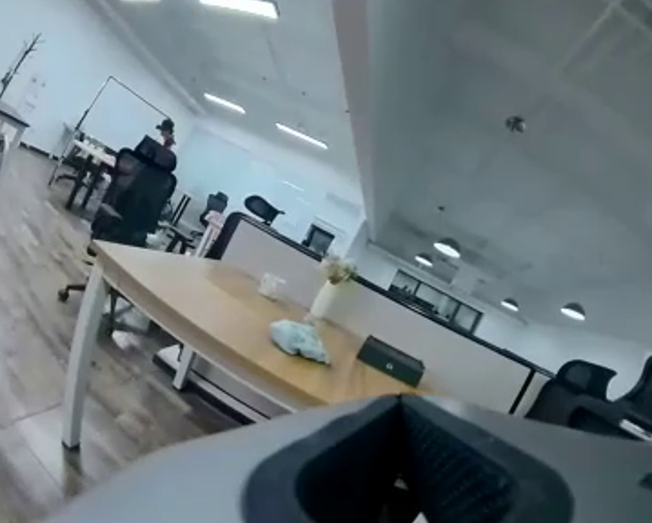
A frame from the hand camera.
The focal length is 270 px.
depth order pixel column 218, row 355 vs pixel column 540, row 191 - farther:
Pixel column 540, row 191
camera-to-pixel column 589, row 71 distance:
1.41m
distant one of pixel column 511, row 148, pixel column 629, row 131:
Pixel column 511, row 148
pixel column 207, row 169 depth value:
5.60m
distance camera to pixel column 409, row 249:
6.35m
